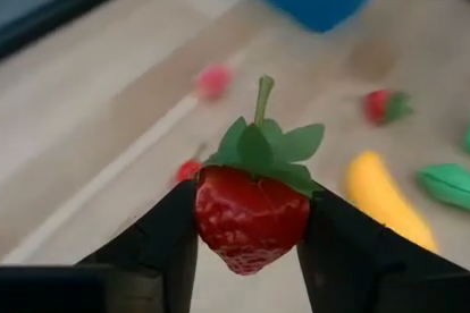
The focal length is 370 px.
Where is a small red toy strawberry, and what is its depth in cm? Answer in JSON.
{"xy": [386, 107], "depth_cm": 34.4}
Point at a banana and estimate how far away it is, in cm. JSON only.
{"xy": [379, 200], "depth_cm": 27.9}
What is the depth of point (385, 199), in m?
0.278
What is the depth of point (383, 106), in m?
0.345
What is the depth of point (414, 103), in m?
0.388
